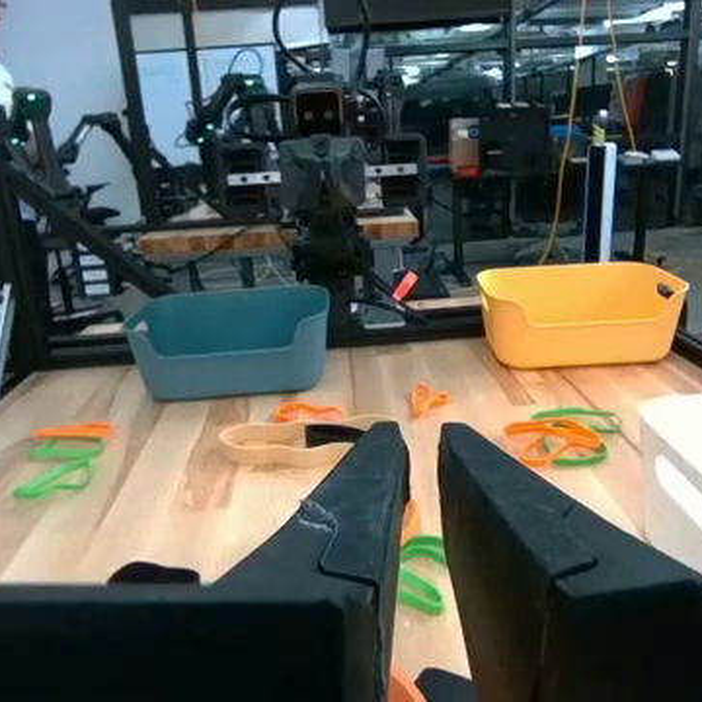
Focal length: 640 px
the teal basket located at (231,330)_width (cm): 19
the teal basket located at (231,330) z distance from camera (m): 0.74
